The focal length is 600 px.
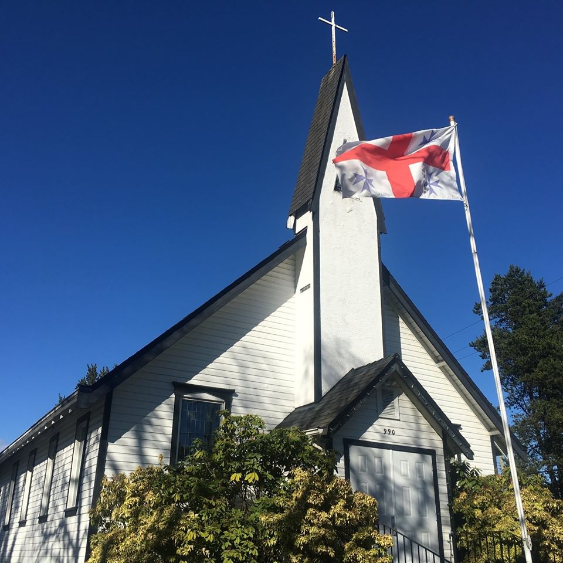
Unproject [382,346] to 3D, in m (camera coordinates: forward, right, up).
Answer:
(14.05, 2.37, -1.52)

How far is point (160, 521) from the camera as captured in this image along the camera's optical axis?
26.0 feet

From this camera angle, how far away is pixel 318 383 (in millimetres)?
12602

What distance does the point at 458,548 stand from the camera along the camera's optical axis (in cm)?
1141

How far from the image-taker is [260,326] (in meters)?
13.3

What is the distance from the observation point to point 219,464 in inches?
368

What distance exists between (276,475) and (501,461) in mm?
8208

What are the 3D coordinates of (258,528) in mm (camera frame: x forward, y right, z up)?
(8641, -335, -3577)

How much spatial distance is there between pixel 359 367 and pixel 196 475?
5.15m

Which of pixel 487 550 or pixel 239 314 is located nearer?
pixel 487 550

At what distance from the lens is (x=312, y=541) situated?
26.6 ft

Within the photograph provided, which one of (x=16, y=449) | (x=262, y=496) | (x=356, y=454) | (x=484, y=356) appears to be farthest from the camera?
(x=484, y=356)

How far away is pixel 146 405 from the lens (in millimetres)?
11336

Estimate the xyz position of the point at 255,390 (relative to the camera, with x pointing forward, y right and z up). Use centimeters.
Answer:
(1266, -55, -232)

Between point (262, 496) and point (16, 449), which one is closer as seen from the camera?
point (262, 496)

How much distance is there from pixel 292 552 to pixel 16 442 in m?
10.5

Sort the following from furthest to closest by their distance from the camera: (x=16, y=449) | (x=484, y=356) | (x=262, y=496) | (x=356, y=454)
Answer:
(x=484, y=356)
(x=16, y=449)
(x=356, y=454)
(x=262, y=496)

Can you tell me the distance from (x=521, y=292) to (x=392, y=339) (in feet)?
85.3

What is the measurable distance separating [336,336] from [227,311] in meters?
2.56

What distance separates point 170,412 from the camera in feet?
37.8

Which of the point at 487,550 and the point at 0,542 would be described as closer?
the point at 487,550

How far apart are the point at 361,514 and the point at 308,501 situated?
34.4 inches

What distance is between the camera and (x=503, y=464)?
14.9 meters
